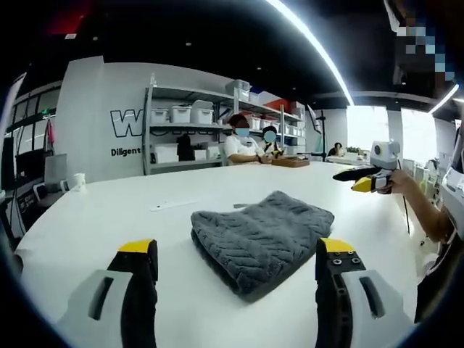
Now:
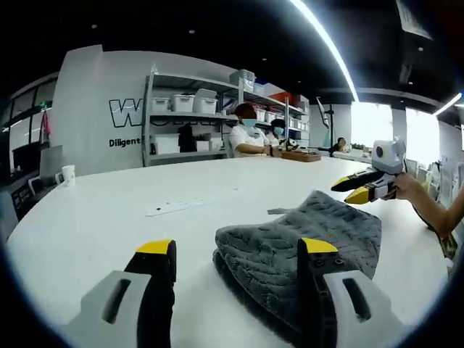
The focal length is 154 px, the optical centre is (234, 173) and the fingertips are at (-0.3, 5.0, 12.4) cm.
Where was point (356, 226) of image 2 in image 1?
[302, 217]
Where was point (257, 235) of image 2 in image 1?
[216, 216]
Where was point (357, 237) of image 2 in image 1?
[298, 224]
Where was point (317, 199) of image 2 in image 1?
[275, 197]
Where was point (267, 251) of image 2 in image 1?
[222, 227]
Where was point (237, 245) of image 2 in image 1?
[203, 222]
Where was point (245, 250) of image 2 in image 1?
[207, 225]
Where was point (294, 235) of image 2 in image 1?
[246, 220]
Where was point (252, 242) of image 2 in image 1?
[213, 220]
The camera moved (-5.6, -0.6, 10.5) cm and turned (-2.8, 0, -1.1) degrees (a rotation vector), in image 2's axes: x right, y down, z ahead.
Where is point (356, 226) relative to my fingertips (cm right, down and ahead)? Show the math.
In image 1: (302, 217)
Lens distortion: too large to triangulate
Depth ≈ 16.7 cm
Right of the camera ≈ 18.3 cm
Down from the camera ≈ 8.0 cm
From the fingertips = (right, down, depth) − fingertips = (18.3, 8.0, 16.7) − (-0.3, 5.0, 12.4) = (18.6, 3.0, 4.3) cm
Between the fingers? no
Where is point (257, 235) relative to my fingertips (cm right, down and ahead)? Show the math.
In image 1: (216, 216)
Lens distortion: small
With the camera's turn undone = (216, 216) rotated by (2.8, 0, 1.1) degrees = (215, 208)
Shift in x = 215 − 257 = -42 px
Pixels from centre = 215 − 234 = -19 px
Depth = (focal length × move right − pixels from centre × move ahead) / shift = (154 × (-5.6) − (-19) × 10.5) / (-42) = (-862.4 − (-199.5)) / (-42) = -662.9 / (-42) = 15.8 cm
Right of the camera ≈ 2.4 cm
Down from the camera ≈ 6.8 cm
From the fingertips = (right, down, depth) − fingertips = (2.4, 6.8, 15.8) − (-0.3, 5.0, 12.4) = (2.7, 1.8, 3.4) cm
Between the fingers? no
